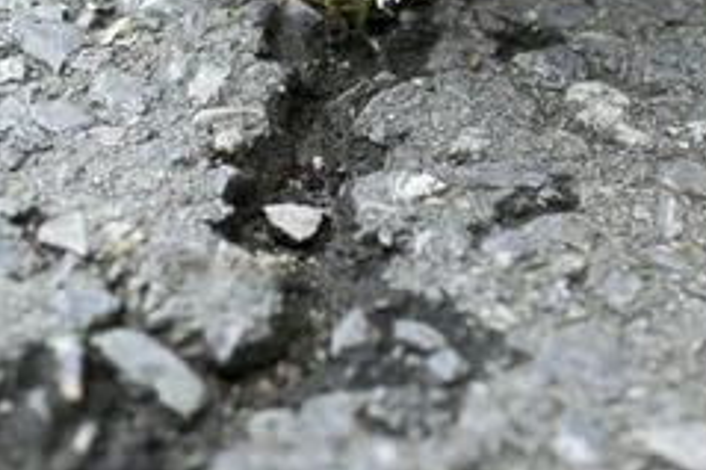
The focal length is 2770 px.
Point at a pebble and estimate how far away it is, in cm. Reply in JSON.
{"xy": [152, 368], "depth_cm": 41.7}
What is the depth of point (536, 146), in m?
0.459
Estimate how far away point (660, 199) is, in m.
0.452
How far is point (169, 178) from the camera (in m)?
0.446
